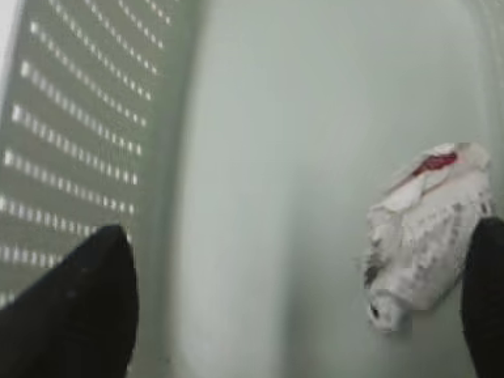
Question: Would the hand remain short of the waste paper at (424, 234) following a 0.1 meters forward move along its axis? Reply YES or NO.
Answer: NO.

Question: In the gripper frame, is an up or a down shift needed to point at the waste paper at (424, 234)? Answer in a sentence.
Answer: Go down.

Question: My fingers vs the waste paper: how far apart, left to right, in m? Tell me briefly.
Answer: Maybe 0.042 meters right.

